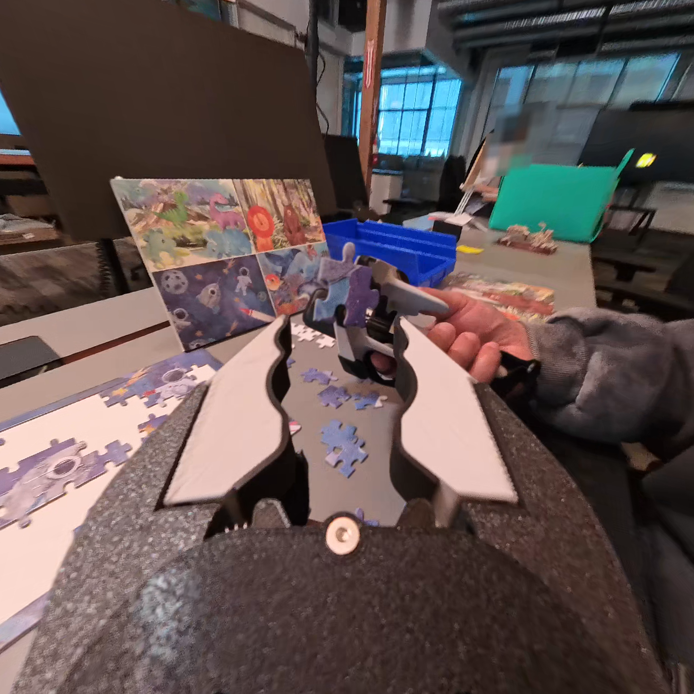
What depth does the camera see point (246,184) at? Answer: The camera is 452 mm from point (246,184).
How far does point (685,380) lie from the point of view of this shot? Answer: Around 232 mm.
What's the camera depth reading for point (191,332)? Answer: Its depth is about 403 mm.
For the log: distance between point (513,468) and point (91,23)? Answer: Just about 601 mm.
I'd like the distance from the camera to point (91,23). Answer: Depth: 344 mm.
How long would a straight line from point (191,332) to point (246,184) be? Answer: roughly 245 mm
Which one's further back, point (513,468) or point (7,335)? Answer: Point (7,335) is the farther one.
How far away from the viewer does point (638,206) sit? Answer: Estimated at 4583 mm.
